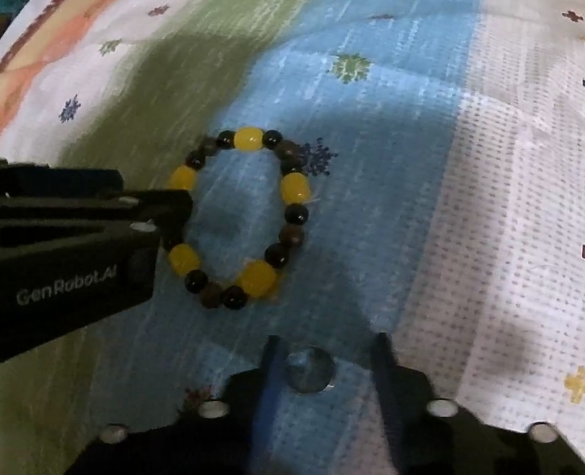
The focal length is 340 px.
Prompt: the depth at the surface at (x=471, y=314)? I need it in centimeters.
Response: 11cm

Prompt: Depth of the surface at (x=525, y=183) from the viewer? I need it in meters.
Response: 0.12m

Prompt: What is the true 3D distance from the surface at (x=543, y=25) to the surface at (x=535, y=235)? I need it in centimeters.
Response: 18cm

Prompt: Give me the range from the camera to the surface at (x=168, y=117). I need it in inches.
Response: 7in

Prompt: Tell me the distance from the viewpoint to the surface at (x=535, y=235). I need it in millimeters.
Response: 116mm

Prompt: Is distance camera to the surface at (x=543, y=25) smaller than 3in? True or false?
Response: False

